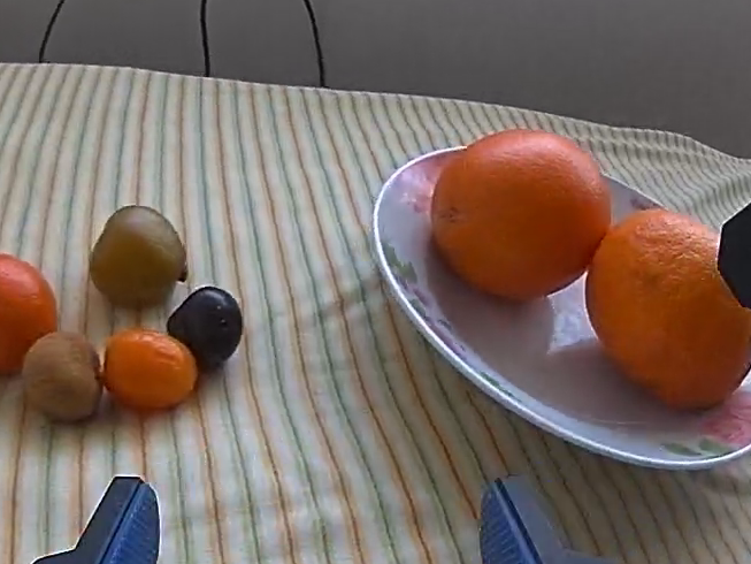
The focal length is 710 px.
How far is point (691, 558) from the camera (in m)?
0.200
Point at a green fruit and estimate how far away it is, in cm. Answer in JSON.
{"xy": [138, 257], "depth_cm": 23.1}
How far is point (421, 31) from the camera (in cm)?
55.3
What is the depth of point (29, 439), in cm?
19.2
